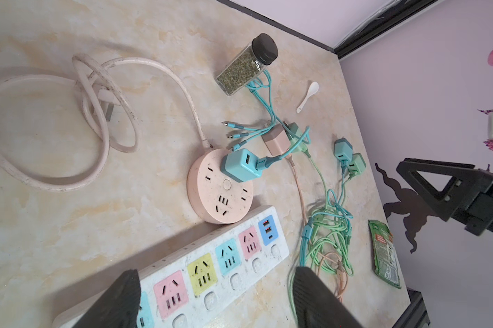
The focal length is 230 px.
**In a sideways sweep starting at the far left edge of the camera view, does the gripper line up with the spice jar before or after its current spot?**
After.

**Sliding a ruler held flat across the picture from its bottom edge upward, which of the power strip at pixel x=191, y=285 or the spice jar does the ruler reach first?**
The power strip.

